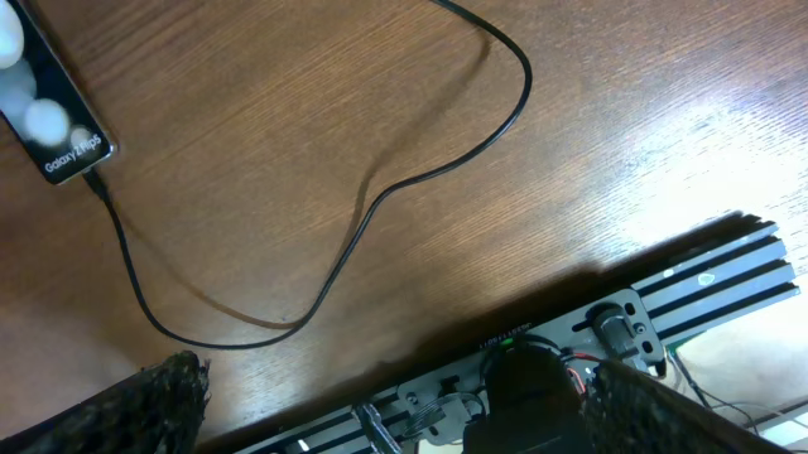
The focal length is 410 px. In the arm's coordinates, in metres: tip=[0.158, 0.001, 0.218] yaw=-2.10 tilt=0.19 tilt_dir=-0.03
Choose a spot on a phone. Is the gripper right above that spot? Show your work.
Phone: pixel (52, 120)
Where the gripper would land: (429, 193)
Error right in the picture ≈ -0.303 m
Error up in the picture ≈ 0.055 m
Picture right, in the arm's axes = (cos(yaw), sin(yaw)) = (cos(-2.10), sin(-2.10)) = (-0.505, -0.863)
Picture up, in the arm's axes = (-sin(yaw), cos(yaw)) = (0.863, -0.505)
Move = error right · picture right + error up · picture up = -0.303 · (-0.505, -0.863) + 0.055 · (0.863, -0.505) = (0.200, 0.234) m
Target = tip + move = (0.158, 0.001) + (0.200, 0.234) = (0.358, 0.235) m
Distance to move = √(0.200² + 0.234²) = 0.308 m
Lined up (within 0.02 m)? 0.308 ≥ 0.02, so no
